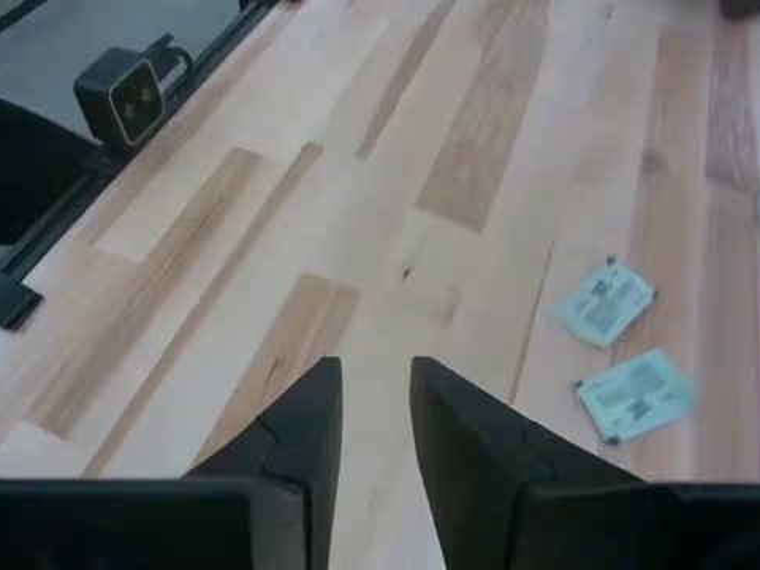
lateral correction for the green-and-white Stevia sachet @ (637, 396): right
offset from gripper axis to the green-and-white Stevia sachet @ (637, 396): 152 mm right / 92 mm down
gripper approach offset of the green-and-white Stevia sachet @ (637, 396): 137 mm
